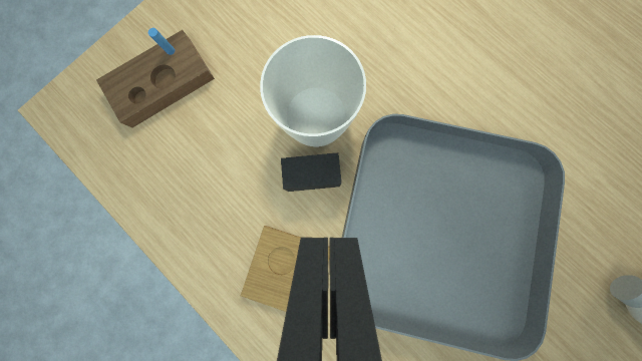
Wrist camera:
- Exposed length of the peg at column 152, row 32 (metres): 0.034
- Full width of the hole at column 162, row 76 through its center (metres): 0.031
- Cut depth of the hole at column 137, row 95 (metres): 0.011
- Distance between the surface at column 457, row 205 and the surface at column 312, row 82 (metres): 0.228
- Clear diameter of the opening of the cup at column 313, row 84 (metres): 0.095
